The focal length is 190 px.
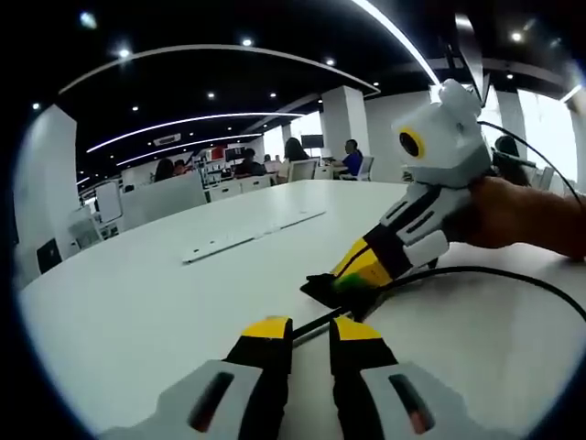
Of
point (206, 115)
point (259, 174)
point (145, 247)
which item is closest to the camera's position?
point (145, 247)

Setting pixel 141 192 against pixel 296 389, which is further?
pixel 141 192

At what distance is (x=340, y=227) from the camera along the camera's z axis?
320 mm

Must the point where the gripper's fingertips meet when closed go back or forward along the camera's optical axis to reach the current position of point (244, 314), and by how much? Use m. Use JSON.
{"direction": "forward", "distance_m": 0.025}

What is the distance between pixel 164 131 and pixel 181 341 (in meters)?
6.38

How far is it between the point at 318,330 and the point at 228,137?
24.158 ft

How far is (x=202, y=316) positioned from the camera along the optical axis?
146mm

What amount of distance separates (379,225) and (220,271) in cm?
19.4

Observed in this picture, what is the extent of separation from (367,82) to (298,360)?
197.54 inches

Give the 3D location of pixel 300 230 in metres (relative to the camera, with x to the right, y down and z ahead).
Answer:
(-0.009, 0.010, 0.331)

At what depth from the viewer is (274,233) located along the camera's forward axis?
330 millimetres

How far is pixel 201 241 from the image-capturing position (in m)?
0.33

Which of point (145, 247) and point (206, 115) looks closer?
point (145, 247)

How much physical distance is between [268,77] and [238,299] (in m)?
4.33

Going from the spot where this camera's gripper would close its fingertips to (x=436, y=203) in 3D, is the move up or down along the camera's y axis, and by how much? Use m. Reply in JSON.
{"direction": "up", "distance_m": 0.067}

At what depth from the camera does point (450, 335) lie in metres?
0.09

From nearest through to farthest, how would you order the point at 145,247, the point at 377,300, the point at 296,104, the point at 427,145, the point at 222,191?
the point at 427,145, the point at 377,300, the point at 145,247, the point at 222,191, the point at 296,104

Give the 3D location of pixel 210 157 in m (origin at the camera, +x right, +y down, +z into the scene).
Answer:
(-3.098, -2.181, 5.409)

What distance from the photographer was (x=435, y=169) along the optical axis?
0.388ft

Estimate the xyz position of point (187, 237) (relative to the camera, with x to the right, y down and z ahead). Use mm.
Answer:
(-255, 28, 357)

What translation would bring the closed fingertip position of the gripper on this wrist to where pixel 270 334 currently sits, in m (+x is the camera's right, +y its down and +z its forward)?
(-0.015, 0.003, -0.041)

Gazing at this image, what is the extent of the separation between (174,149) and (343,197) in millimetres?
7213

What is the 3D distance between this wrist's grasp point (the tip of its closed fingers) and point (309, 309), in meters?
0.04

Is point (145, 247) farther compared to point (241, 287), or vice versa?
point (145, 247)

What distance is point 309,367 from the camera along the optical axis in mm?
98

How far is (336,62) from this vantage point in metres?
2.66

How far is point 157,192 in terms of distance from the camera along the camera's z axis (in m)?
0.71
